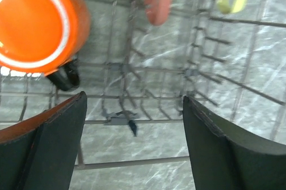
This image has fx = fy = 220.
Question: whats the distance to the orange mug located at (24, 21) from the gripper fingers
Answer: Looks like 106 millimetres.

